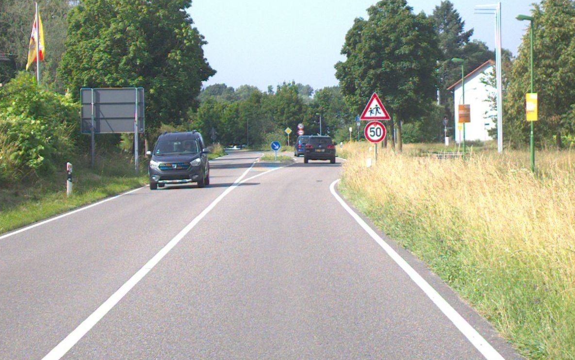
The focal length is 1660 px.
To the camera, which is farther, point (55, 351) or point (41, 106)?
point (41, 106)

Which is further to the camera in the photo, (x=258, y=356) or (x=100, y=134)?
(x=100, y=134)

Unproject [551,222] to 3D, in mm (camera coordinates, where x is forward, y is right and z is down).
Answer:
(16858, 2683, 428)

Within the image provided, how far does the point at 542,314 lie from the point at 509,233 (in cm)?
237

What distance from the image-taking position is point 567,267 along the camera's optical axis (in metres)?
12.1

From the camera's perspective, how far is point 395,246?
932 inches

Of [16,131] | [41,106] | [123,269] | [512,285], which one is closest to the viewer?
[512,285]

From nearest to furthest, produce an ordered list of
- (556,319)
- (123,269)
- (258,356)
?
(258,356)
(556,319)
(123,269)

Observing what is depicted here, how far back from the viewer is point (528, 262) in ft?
48.3

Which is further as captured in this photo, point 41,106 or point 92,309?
point 41,106

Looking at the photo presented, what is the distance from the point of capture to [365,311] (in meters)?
15.0

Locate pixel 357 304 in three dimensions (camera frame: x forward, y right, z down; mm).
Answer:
(15385, 650, 1148)

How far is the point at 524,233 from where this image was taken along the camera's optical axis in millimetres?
14525

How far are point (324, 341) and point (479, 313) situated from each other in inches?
107

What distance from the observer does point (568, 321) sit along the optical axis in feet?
41.5

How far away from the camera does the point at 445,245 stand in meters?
21.3

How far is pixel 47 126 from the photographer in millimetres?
45966

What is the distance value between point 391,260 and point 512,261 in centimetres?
604

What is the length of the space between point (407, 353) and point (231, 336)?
1627mm

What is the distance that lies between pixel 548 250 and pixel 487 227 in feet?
10.8

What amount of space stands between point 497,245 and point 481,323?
397 centimetres

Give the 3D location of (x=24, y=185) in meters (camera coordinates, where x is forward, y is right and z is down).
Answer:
(43.84, -6.96, 0.13)

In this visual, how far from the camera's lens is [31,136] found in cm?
4601
